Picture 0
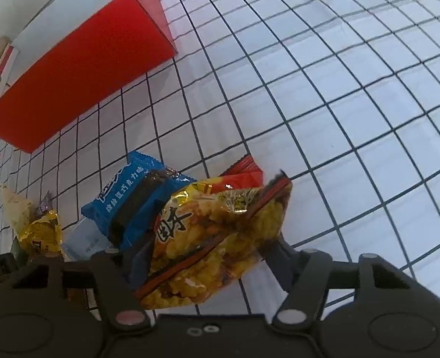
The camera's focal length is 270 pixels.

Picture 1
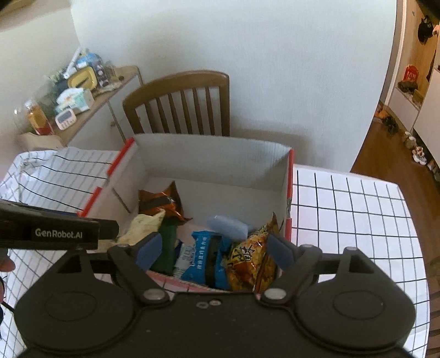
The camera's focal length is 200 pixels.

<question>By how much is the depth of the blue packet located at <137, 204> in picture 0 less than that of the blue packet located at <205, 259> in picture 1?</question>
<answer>5.3 centimeters</answer>
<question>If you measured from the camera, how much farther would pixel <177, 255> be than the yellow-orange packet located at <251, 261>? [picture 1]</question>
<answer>approx. 6.5 centimeters</answer>
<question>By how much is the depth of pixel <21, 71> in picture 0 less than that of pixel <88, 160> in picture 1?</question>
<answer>12.1 centimeters</answer>
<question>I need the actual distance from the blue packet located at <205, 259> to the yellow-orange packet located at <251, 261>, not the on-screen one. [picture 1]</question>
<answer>approx. 6.1 centimeters</answer>
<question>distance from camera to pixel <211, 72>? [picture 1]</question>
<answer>approx. 74.1 centimeters</answer>
